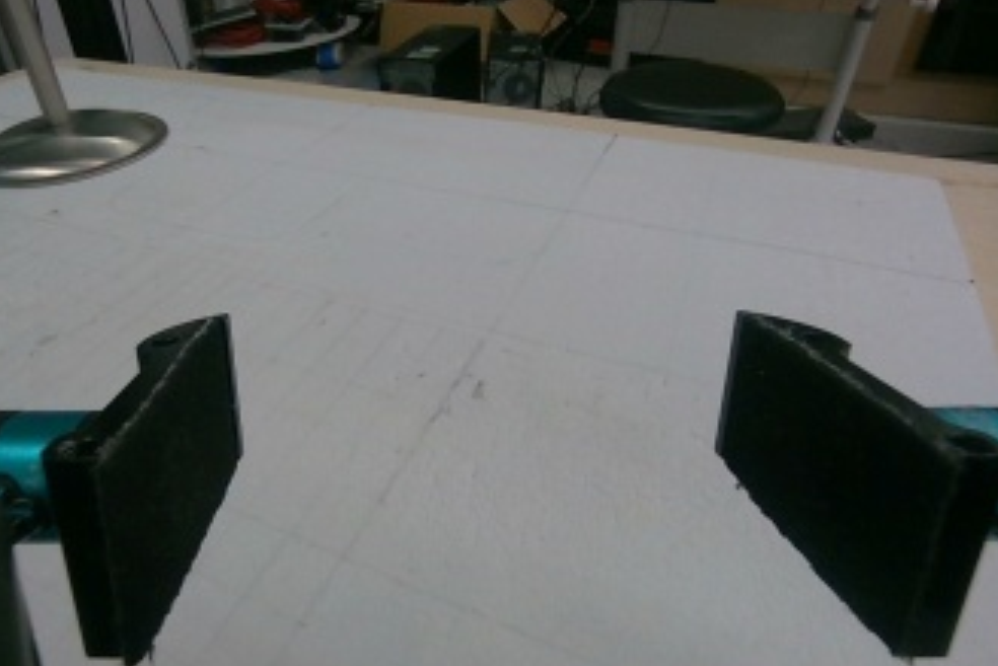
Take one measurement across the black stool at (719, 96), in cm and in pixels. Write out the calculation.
Actual size ≈ 29.6 cm
Edge pixels: (608, 83), (783, 105)
Size in the image = √((783 - 608)² + (105 - 83)²) = 176 px
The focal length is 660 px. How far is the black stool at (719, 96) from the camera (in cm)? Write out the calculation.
Depth = focal length × actual size / size in the image = 660 × 29.6 / 176 = 111.0 cm
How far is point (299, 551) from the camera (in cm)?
20.8
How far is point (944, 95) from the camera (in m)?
2.107
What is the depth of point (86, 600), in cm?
6.7
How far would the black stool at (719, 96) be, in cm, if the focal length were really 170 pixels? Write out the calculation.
Depth = focal length × actual size / size in the image = 170 × 29.6 / 176 = 28.6 cm
